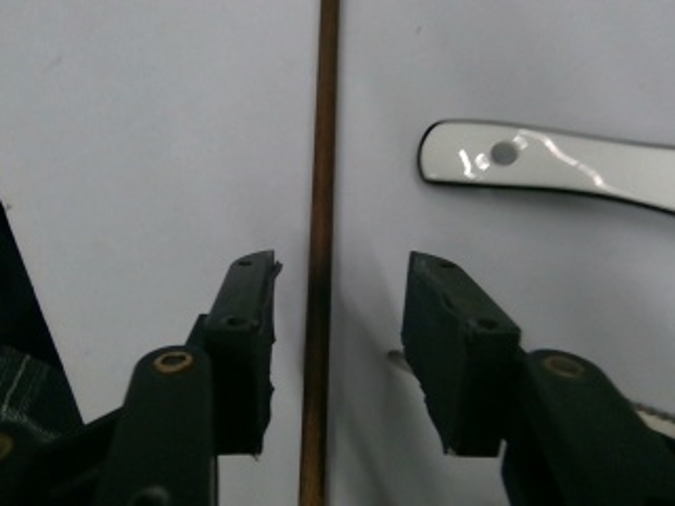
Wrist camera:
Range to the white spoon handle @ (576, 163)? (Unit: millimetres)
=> 113 mm
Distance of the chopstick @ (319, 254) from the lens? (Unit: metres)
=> 0.123 m
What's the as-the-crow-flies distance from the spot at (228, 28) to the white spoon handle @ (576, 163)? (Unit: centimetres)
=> 9.9 cm
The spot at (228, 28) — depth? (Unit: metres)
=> 0.130 m
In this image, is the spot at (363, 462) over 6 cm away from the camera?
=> Yes
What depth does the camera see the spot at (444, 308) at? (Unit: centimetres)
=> 8.0 cm
